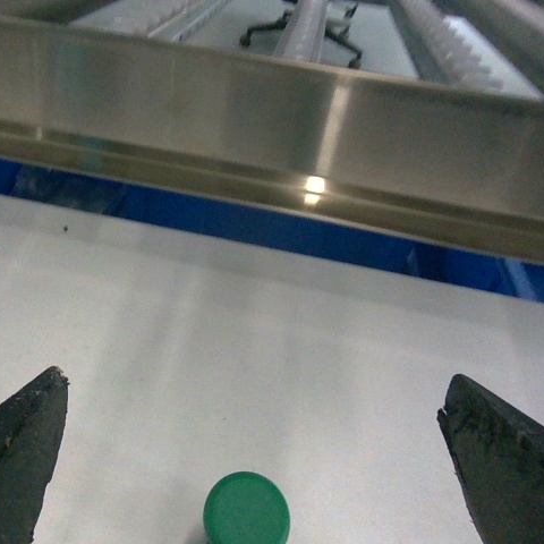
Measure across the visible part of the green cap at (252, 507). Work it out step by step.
Real span ≈ 3.6 cm
Opposite edges: (204, 507), (288, 507)
Span in pixels = 288 - 204 = 84 px
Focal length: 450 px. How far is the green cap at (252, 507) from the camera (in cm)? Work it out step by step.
Distance from the camera = focal length * real span / span in pixels = 450 * 3.6 / 84 = 19.3 cm
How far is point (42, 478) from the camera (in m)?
0.089
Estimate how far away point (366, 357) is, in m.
0.332
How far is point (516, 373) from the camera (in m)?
0.334
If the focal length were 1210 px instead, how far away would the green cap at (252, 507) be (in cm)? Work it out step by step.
Distance from the camera = focal length * real span / span in pixels = 1210 * 3.6 / 84 = 51.9 cm
